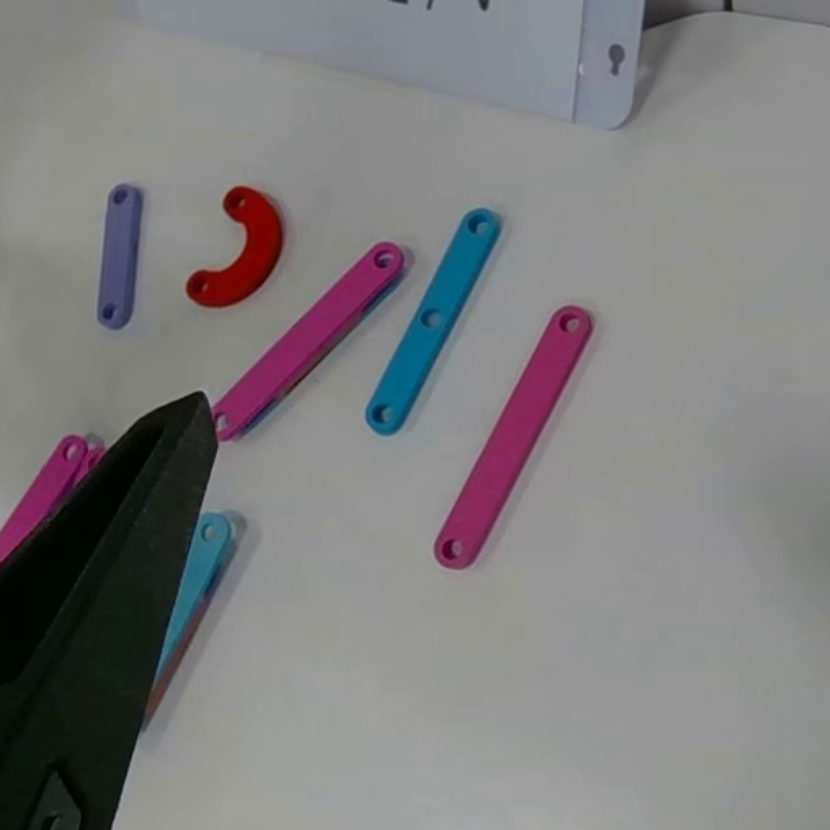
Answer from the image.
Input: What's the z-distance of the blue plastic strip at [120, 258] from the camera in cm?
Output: 49.3 cm
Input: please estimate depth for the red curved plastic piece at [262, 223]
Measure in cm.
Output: 46.6 cm
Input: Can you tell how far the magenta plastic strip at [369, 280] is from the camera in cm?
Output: 43.2 cm
